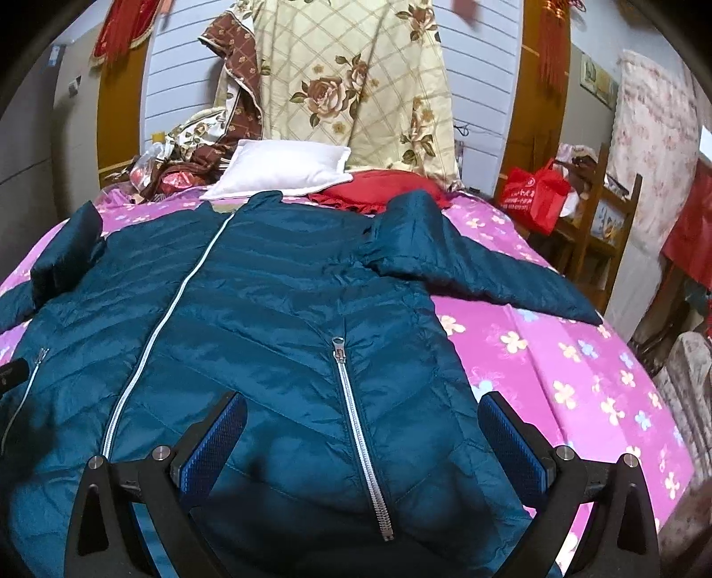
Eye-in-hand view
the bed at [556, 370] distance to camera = 0.267 meters.
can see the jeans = No.
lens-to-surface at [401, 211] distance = 0.383 meters.
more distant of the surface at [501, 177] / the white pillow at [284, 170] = The surface at [501, 177].
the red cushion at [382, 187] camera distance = 0.675 meters.
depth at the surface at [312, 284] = 0.298 meters.
